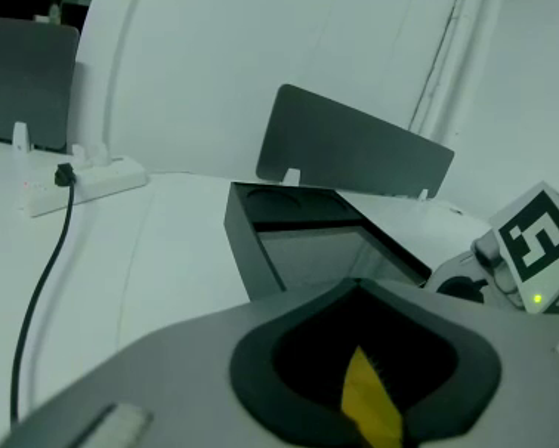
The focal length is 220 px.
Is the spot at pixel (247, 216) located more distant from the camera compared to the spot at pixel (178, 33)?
No

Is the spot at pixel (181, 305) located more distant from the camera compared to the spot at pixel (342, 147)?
No

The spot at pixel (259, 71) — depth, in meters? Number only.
0.497

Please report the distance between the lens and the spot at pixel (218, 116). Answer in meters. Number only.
0.535

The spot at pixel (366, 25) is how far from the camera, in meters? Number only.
0.468

